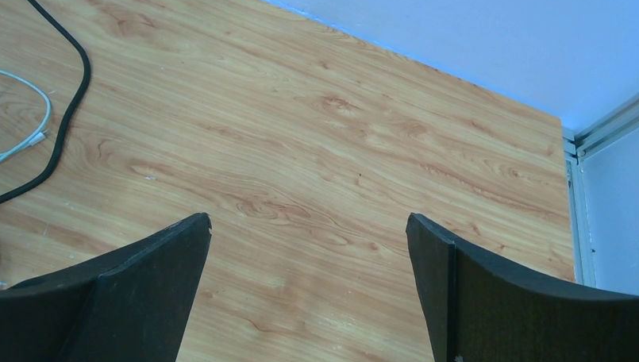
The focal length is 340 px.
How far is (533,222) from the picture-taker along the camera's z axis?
451 millimetres

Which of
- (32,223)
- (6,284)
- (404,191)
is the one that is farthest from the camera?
(404,191)

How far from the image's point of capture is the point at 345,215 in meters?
0.400

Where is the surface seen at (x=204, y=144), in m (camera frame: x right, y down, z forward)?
(-0.136, -0.043, 0.405)

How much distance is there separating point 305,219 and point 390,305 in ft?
0.425

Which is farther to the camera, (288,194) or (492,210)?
(492,210)

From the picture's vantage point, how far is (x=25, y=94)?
1.271 feet

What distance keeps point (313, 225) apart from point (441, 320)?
28.1cm

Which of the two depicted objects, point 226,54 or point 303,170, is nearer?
point 303,170

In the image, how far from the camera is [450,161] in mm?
470

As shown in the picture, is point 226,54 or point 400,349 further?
point 226,54

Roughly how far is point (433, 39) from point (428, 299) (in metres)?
0.495

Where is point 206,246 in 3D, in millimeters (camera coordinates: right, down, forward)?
(-49, 28, 148)

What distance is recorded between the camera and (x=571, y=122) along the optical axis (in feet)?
1.861

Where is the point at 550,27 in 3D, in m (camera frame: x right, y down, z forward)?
(0.317, -0.210, 0.459)

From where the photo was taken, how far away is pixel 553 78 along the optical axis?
516 millimetres

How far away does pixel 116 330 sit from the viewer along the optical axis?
8.3 centimetres

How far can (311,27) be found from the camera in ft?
1.768

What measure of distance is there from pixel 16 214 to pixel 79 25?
0.270 metres

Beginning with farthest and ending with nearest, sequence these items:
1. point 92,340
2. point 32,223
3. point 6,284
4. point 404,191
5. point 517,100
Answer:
point 517,100
point 404,191
point 32,223
point 6,284
point 92,340

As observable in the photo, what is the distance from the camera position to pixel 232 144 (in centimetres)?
41.3

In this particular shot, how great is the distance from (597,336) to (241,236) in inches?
13.31

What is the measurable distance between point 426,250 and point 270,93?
0.381 metres
